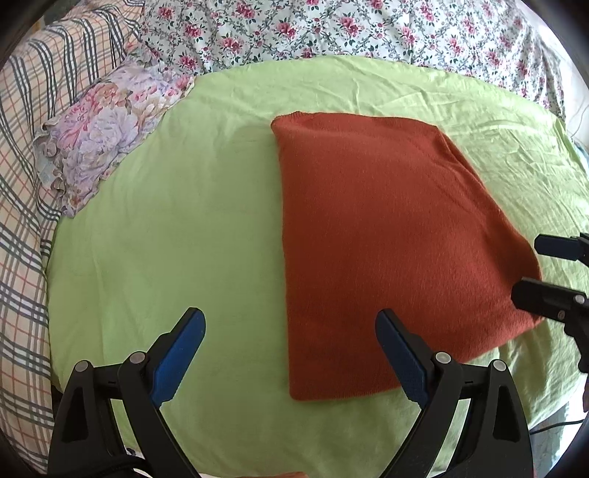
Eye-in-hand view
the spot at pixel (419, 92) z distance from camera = 334 mm.
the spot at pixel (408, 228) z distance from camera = 165 mm.
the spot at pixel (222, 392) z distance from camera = 147 mm.
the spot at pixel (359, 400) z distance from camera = 132 mm.
